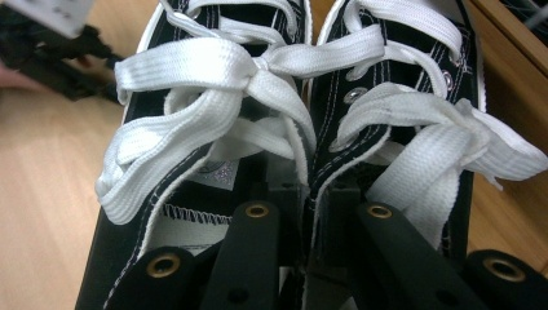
Operator: From the camera's point of view, is the spot at (147, 13) or the spot at (264, 271) farther away?
Robot: The spot at (147, 13)
Operator: Guess how far the spot at (120, 18) is from the lens. Report lengths in mm.
Robot: ~406 mm
Operator: How far off is the spot at (92, 204) from whoever took this picture (mm)?
Robot: ~317 mm
Operator: Estimate the distance between the camera and the spot at (515, 31). Report lengths in mm.
Robot: ~243 mm
Operator: depth from camera for the spot at (32, 17)
Report lengths in mm.
Robot: ~217 mm
Operator: How far is it from the spot at (515, 31) over to the spot at (264, 271) (mm)?
Robot: ~312 mm
Operator: Camera-to-spot at (495, 17) range (mm)?
Robot: ~246 mm
